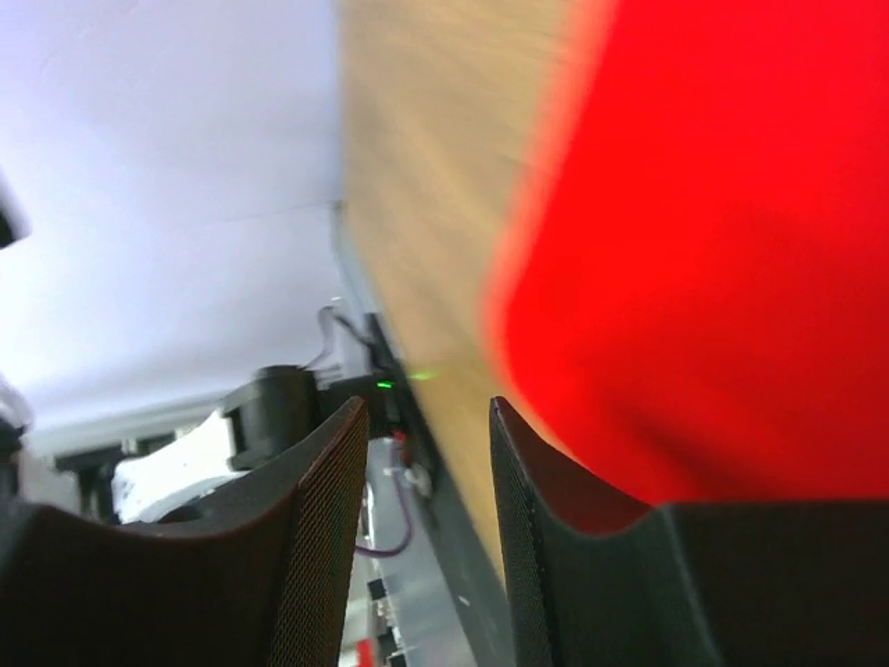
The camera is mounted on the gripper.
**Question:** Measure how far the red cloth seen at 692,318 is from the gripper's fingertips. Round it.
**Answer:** Something like 0.08m.

